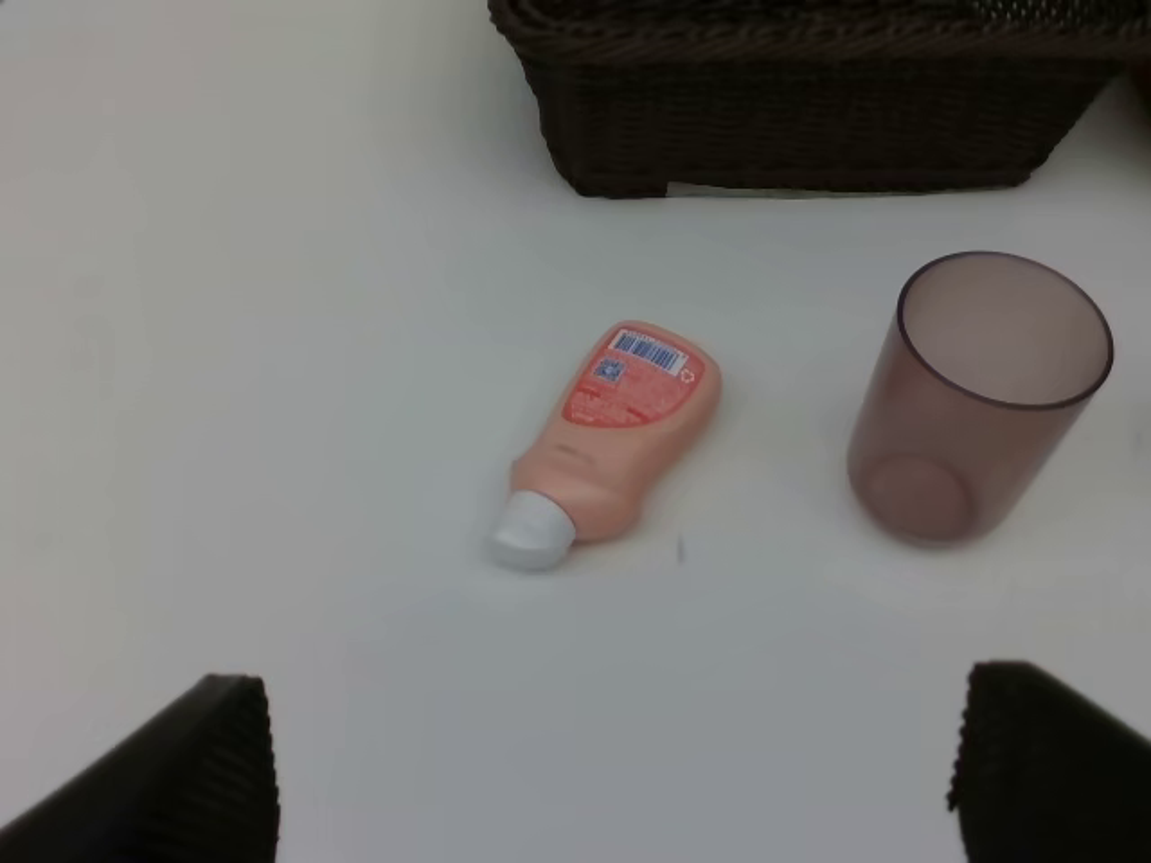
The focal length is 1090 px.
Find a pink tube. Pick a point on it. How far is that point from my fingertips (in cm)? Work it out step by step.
Where the fingertips would meet: pixel (614, 702), depth ≈ 12.4 cm
Pink tube: pixel (610, 437), depth ≈ 41.3 cm
Ahead = object depth - fingertip depth = 41.3 - 12.4 = 28.9 cm
Right of the fingertips ≈ 0.6 cm
Down from the fingertips ≈ -3.0 cm
Straight-line distance = √(ahead² + right² + down²) = √(28.9² + 0.6² + (-3.0)²) = 29.1 cm
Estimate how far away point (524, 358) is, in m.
0.477
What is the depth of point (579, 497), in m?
0.400
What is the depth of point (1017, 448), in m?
0.360
